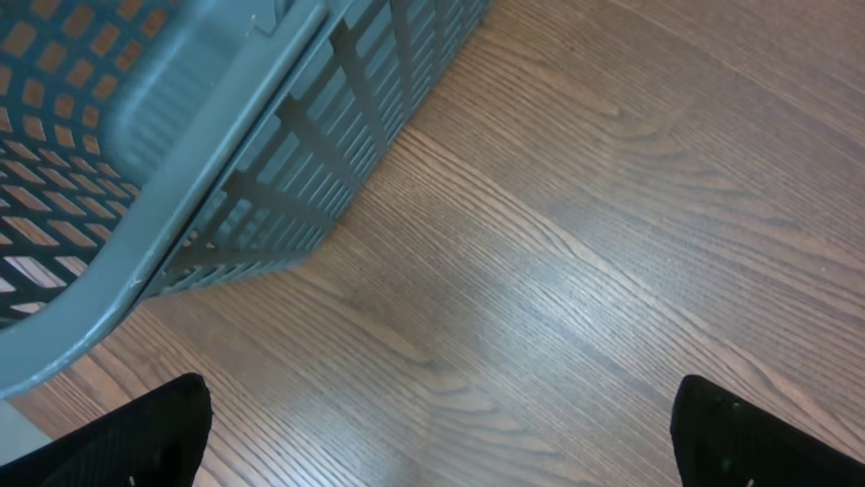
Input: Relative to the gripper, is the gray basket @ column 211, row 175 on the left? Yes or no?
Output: Yes
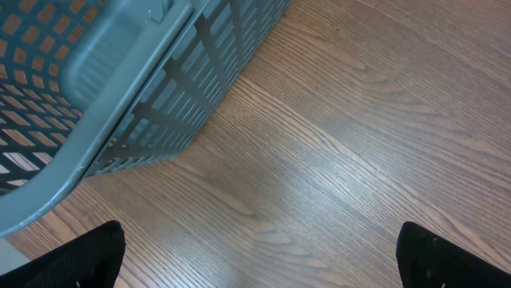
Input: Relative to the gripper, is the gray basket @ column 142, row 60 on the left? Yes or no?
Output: Yes
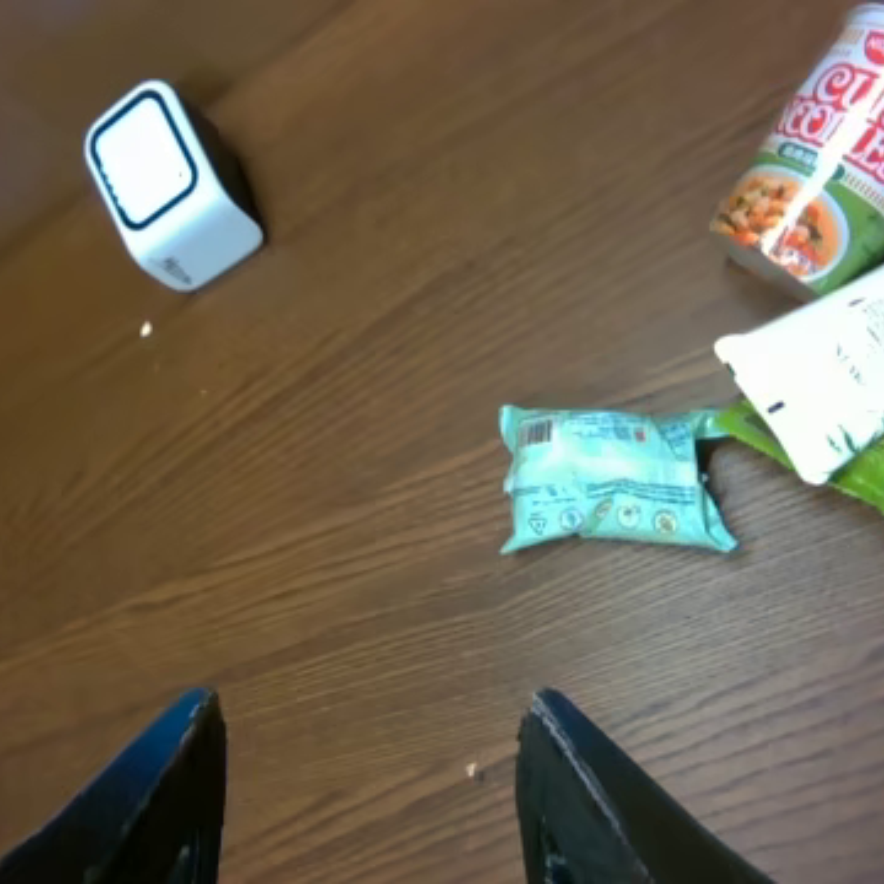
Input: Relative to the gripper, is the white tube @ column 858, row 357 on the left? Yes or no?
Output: No
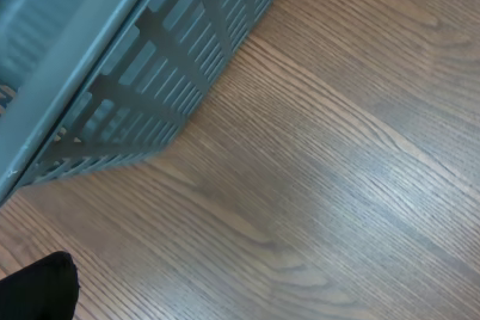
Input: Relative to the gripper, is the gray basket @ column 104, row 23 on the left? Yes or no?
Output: Yes
